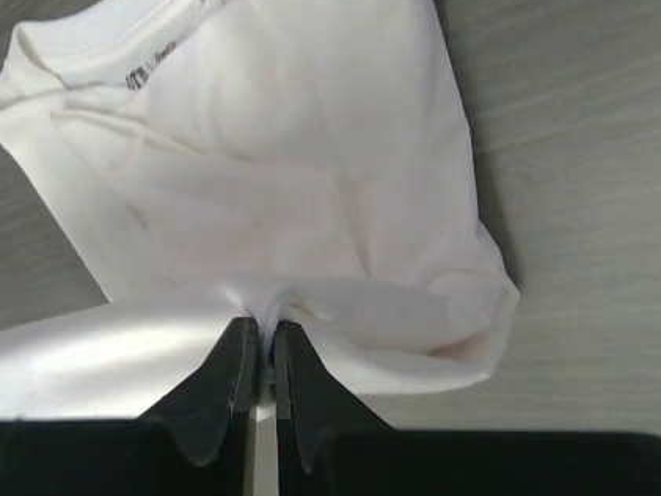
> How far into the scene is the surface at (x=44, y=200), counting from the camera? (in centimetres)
40.0 cm from the camera.
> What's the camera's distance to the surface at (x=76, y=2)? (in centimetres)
32.1 cm or so.
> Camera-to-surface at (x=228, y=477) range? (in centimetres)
It's about 7.8 cm away.
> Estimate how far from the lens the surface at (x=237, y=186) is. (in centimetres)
It's roughly 31.9 cm from the lens.
